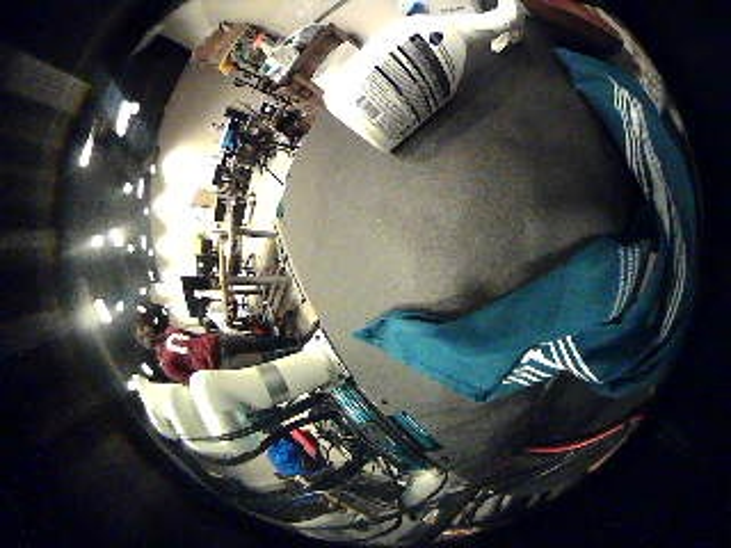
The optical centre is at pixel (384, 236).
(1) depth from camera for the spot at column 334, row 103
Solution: The spot at column 334, row 103 sits about 5.3 in away.
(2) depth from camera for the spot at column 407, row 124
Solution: The spot at column 407, row 124 sits about 6.7 in away.
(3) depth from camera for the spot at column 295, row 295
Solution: The spot at column 295, row 295 sits about 72.2 in away.
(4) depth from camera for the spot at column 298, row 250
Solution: The spot at column 298, row 250 sits about 12.9 in away.
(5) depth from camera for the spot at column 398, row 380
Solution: The spot at column 398, row 380 sits about 6.7 in away.
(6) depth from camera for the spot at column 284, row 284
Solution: The spot at column 284, row 284 sits about 79.4 in away.
